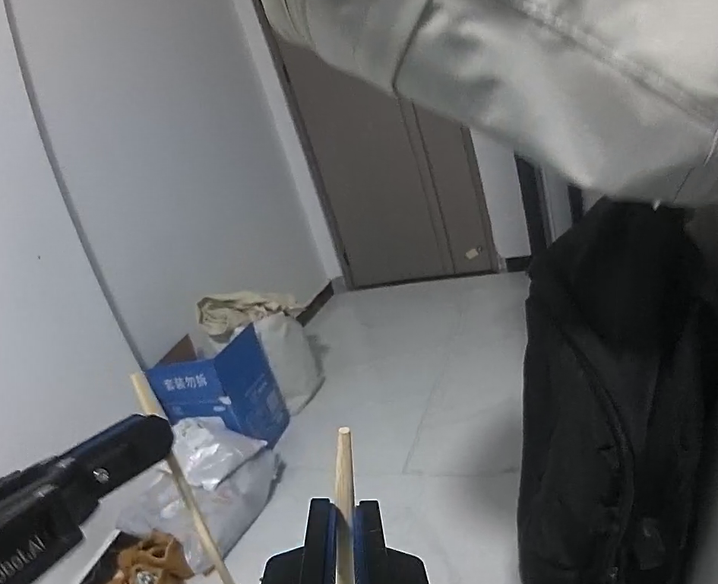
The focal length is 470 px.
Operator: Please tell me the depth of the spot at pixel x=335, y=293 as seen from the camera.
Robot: 260.7 centimeters
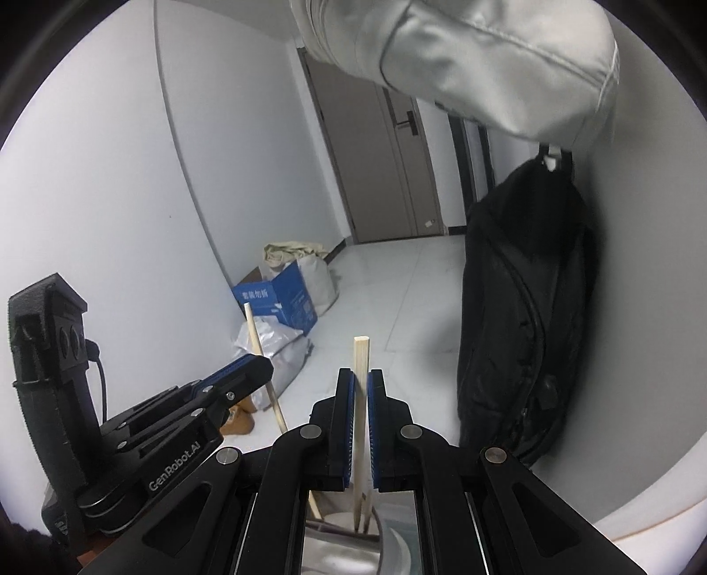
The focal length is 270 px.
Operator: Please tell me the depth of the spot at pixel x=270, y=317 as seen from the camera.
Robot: 126.4 centimeters
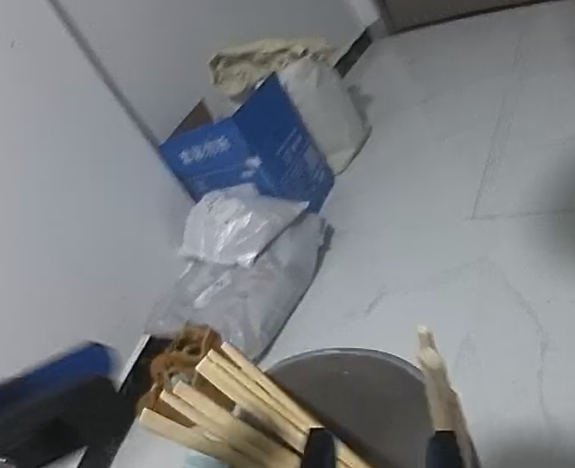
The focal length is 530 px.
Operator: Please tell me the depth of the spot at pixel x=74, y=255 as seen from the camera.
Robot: 116.3 centimeters
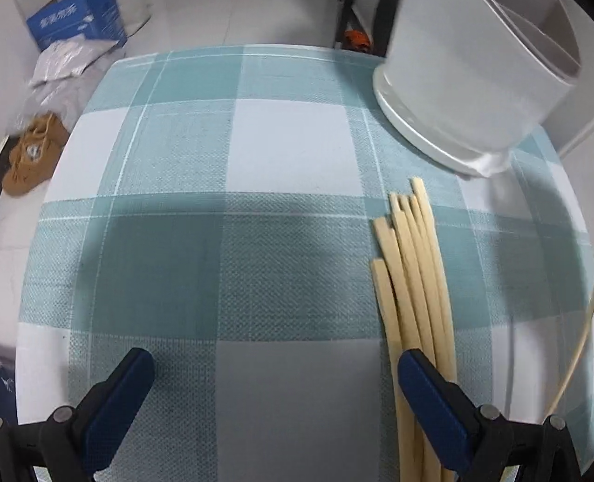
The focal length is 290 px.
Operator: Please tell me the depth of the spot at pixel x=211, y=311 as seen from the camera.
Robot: 11.4 centimeters
